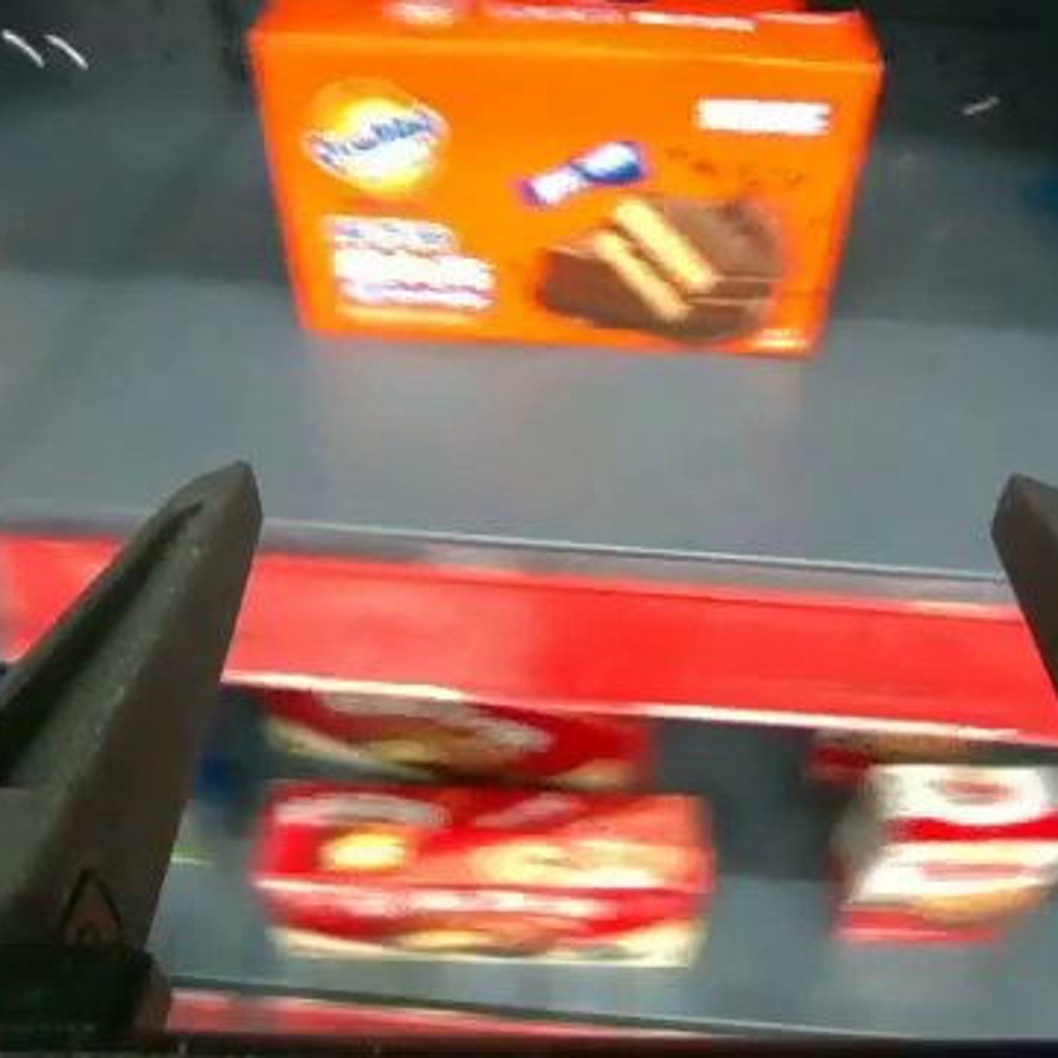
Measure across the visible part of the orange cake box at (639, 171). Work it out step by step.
Physical size ≈ 18.2 cm
Edges: (269, 155), (853, 181)
Apparent size = √((853 − 269)² + (181 − 155)²) = 585 px
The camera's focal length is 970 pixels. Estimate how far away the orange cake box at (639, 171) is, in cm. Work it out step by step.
Distance from the camera = focal length × physical size ÷ apparent size = 970 × 18.2 ÷ 585 = 30.2 cm
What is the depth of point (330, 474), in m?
0.299
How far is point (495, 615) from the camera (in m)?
0.282
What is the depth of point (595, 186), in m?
0.305
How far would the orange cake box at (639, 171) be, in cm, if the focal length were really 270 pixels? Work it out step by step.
Distance from the camera = focal length × physical size ÷ apparent size = 270 × 18.2 ÷ 585 = 8.4 cm
